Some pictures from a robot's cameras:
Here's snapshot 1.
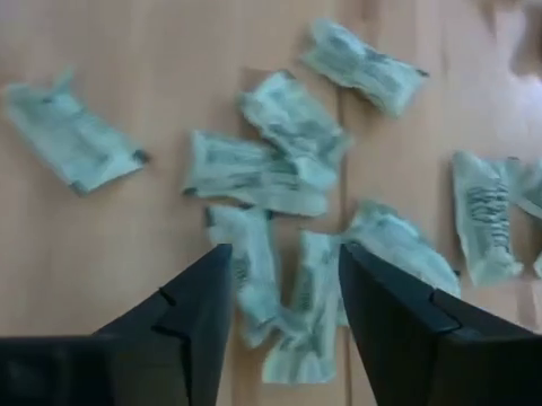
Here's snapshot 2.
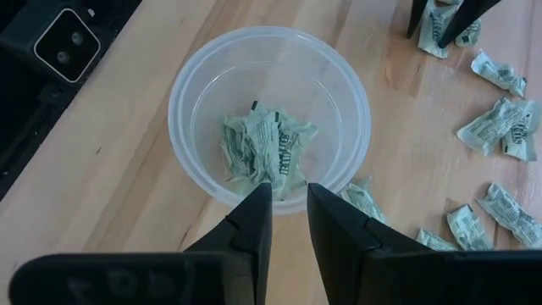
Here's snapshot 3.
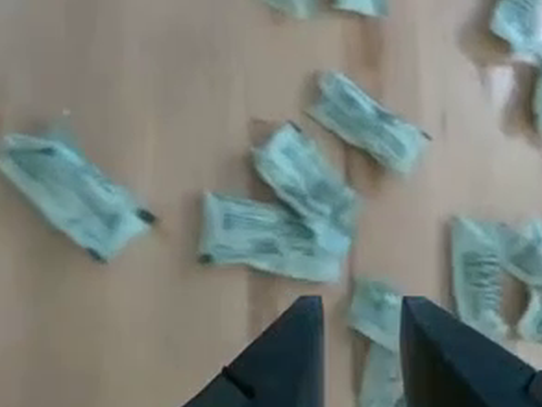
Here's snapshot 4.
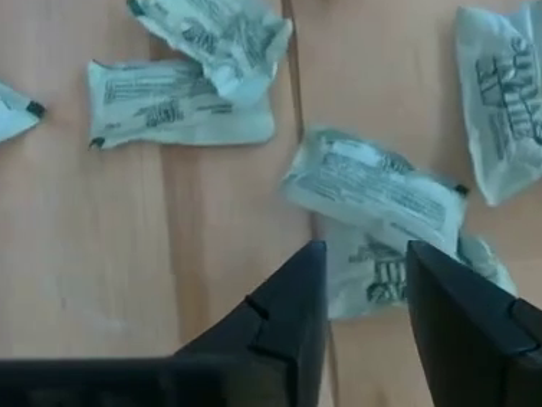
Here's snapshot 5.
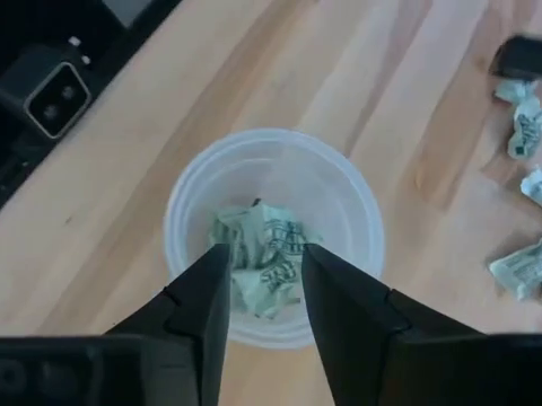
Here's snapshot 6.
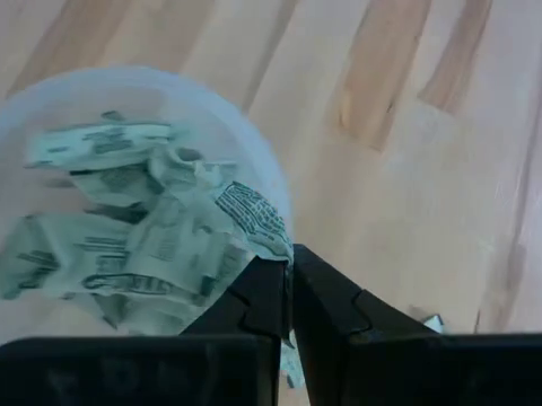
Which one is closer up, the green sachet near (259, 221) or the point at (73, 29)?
the green sachet near (259, 221)
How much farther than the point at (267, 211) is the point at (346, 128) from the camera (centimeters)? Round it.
12 centimeters
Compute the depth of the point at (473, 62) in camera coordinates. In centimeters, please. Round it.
26 centimeters
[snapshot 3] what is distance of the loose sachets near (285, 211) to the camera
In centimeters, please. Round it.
23 centimeters
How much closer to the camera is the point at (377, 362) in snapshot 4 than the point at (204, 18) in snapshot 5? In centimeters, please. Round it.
17 centimeters
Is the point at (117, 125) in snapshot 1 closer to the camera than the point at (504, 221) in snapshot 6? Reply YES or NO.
YES
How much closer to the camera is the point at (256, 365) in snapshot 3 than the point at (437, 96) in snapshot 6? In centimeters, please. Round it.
17 centimeters
